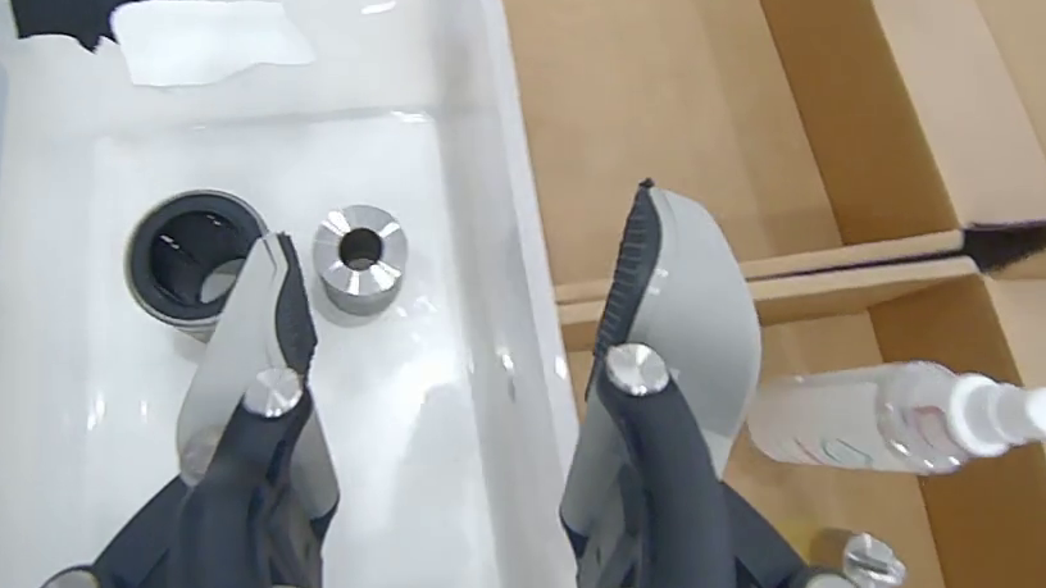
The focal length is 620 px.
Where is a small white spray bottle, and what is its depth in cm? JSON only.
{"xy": [885, 416], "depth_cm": 21.4}
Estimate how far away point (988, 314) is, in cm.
26.5
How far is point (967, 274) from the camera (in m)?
0.266
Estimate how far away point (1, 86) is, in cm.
23.0
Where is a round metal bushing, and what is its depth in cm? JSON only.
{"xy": [362, 261], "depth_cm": 26.2}
